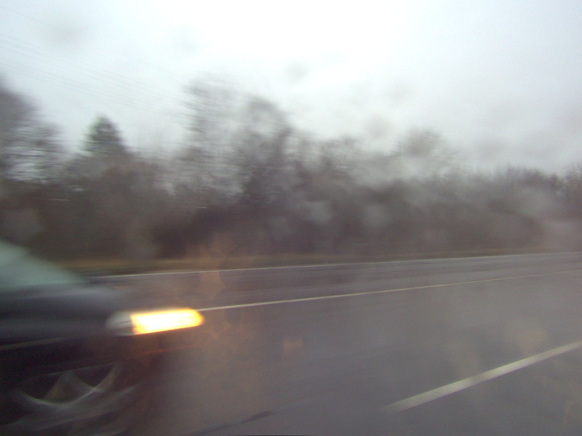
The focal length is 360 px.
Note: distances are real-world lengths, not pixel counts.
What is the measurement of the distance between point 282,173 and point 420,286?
43.5ft

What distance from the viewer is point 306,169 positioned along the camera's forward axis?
21.3 meters

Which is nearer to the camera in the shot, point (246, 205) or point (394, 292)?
point (394, 292)

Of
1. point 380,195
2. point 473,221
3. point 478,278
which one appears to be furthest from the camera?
point 380,195

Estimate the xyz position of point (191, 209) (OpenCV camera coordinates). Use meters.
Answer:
(-5.53, -0.45, 19.71)

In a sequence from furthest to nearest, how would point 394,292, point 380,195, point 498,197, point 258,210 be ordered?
point 498,197
point 380,195
point 258,210
point 394,292

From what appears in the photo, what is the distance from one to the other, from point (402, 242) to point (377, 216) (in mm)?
7462

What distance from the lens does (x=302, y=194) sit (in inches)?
868

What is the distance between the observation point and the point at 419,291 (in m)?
8.12

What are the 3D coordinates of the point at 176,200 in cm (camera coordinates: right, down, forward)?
(-606, -89, 1876)

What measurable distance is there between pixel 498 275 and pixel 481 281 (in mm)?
1003

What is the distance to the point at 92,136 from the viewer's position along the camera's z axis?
3279 centimetres

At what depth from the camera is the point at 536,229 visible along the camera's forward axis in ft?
108

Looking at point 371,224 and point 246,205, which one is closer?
point 246,205

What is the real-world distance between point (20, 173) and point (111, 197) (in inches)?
219

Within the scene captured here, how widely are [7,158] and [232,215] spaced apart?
1071cm

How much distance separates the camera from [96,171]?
15756 millimetres

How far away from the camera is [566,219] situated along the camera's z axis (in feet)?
119

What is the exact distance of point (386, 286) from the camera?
8100 millimetres

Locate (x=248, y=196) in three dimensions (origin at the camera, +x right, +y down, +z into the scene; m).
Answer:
(-2.45, -1.18, 20.73)

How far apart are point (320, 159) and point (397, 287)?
48.8ft

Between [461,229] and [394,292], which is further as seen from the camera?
[461,229]

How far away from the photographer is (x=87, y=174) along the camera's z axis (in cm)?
1553
